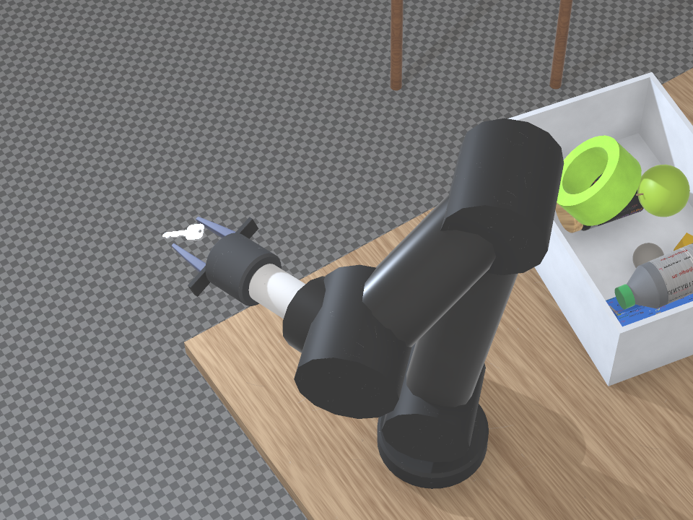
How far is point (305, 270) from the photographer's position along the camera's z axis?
3.253m

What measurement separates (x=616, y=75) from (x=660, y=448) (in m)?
1.849

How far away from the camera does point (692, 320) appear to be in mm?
1905

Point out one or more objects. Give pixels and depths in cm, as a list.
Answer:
- bottle [659,281]: 190.6 cm

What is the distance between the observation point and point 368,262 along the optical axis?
2082 millimetres

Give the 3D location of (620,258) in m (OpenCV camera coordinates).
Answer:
(0.379, -0.002, 2.074)

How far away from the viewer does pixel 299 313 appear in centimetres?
151.7

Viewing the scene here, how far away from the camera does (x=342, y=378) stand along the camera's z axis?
1.473 m

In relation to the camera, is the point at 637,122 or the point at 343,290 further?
the point at 637,122

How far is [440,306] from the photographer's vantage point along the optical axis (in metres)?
1.488

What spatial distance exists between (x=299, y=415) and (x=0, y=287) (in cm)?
148.3

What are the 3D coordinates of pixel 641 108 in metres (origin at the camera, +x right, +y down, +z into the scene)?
(0.427, -0.219, 2.172)

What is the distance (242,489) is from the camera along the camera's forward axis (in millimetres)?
2928

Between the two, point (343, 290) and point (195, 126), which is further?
point (195, 126)

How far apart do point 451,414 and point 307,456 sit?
0.230 metres

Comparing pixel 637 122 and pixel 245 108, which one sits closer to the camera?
pixel 637 122

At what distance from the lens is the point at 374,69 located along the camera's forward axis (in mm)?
3621

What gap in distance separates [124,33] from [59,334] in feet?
2.970
